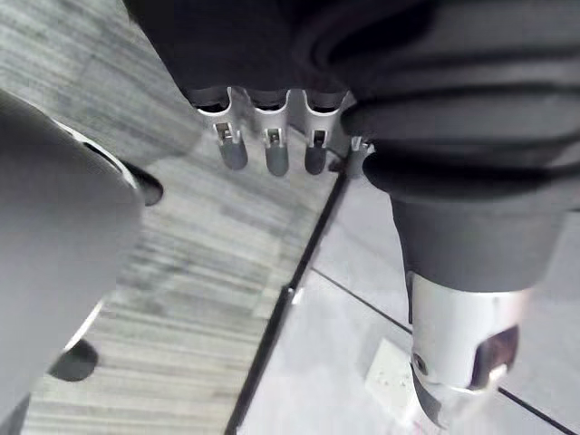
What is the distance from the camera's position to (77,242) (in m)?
0.120

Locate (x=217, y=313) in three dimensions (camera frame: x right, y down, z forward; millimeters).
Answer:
(-200, 215, 678)

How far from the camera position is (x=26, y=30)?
0.438 m

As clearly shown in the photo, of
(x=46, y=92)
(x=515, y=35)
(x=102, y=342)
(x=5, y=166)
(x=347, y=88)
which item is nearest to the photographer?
(x=515, y=35)

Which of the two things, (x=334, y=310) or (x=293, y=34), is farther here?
(x=334, y=310)

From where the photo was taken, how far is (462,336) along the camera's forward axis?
7.0 centimetres

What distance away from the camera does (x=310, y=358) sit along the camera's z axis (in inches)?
22.62

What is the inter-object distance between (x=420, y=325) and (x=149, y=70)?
640 mm

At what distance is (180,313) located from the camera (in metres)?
0.638

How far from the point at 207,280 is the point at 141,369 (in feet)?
0.804

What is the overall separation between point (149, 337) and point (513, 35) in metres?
0.742

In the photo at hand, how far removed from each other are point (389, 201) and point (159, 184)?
47.5cm

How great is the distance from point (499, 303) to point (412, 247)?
0.022m

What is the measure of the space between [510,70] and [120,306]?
27.79 inches

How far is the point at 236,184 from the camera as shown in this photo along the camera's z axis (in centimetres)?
63.8

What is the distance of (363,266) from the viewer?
55.0cm

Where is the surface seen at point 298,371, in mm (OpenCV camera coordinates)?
(0, 312, 591)

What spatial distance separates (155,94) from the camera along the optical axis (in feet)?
1.757

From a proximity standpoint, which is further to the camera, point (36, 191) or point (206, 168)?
point (206, 168)

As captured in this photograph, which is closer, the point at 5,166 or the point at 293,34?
the point at 293,34

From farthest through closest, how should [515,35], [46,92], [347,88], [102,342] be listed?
1. [102,342]
2. [46,92]
3. [347,88]
4. [515,35]

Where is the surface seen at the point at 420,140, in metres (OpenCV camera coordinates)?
(0.022, -0.016, 0.050)

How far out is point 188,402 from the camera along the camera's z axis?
69.1 centimetres
